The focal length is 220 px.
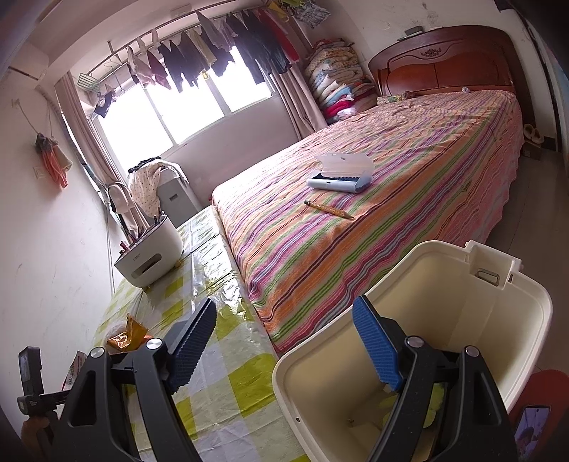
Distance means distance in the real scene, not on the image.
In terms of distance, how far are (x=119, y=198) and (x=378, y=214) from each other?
174.5cm

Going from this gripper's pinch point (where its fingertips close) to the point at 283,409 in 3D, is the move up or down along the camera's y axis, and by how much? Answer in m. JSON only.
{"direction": "down", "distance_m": 0.087}

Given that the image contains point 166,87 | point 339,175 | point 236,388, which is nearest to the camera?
point 236,388

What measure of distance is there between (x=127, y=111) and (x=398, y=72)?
3141 mm

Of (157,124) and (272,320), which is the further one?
(157,124)

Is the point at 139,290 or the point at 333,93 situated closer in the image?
the point at 139,290

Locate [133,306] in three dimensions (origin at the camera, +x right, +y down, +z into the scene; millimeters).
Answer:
(-418, 179, 479)

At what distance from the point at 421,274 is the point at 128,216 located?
1933 millimetres

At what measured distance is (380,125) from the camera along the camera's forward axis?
0.825 metres

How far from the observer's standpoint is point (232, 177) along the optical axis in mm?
2617

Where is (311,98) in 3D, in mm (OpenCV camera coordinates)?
(336, -1805, 2325)

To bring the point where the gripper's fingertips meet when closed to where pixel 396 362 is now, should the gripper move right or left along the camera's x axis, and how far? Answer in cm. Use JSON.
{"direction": "right", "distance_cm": 4.0}

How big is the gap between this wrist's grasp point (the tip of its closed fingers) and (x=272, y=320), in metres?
0.164

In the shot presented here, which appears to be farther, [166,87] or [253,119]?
[253,119]

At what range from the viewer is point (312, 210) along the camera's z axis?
0.401 meters

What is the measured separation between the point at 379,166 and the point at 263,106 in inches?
104.99

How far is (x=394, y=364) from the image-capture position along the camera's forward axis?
0.211 ft

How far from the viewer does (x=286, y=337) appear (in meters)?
0.257

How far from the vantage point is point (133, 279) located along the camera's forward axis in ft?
1.604

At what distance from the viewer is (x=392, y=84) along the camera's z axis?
160.8 cm

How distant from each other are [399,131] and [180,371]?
82.3 cm

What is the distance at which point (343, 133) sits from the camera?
3.286 feet

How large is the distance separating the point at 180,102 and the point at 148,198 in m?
1.387

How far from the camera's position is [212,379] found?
191 millimetres

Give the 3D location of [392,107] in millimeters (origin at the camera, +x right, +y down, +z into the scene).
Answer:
(820, -1024, 1281)

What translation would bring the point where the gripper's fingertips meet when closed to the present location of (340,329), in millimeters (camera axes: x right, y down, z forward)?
(49, 41, 50)

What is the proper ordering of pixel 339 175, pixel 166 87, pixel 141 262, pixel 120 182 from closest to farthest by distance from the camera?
pixel 339 175
pixel 141 262
pixel 120 182
pixel 166 87
